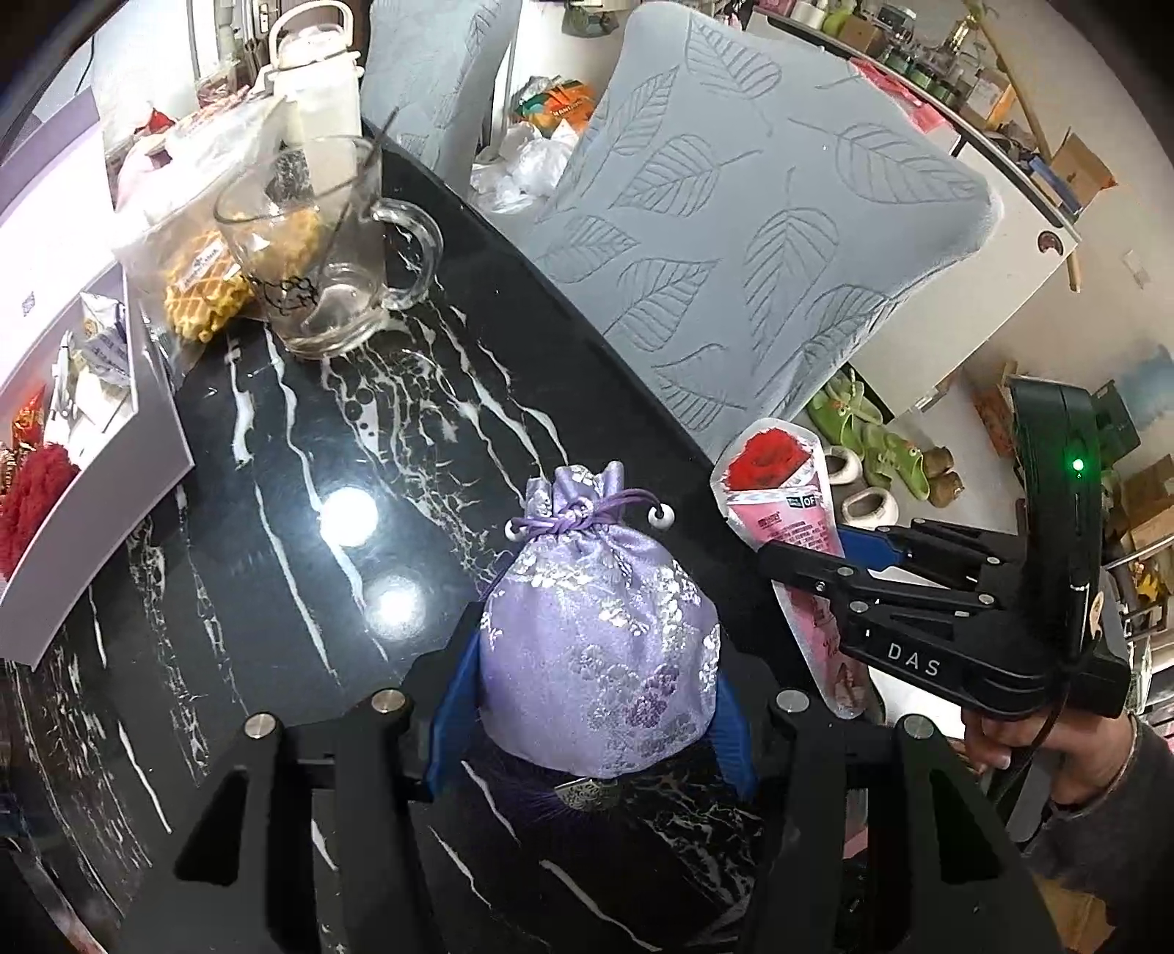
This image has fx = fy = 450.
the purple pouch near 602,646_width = 5.4 cm
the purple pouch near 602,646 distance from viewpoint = 8.7 cm
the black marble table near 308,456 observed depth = 20.0 cm
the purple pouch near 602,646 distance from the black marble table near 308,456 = 19.1 cm
